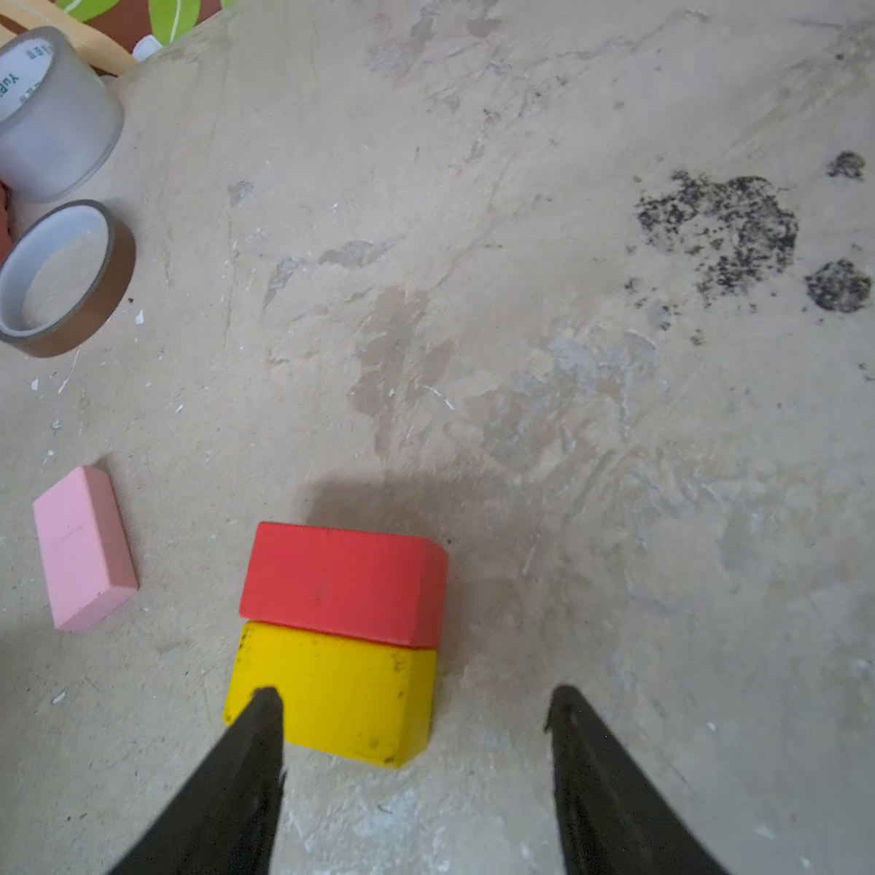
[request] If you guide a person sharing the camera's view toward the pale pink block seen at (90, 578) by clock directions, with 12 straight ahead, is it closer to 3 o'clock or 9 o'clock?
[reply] 9 o'clock
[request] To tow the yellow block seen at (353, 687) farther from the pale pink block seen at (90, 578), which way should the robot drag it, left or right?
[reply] right
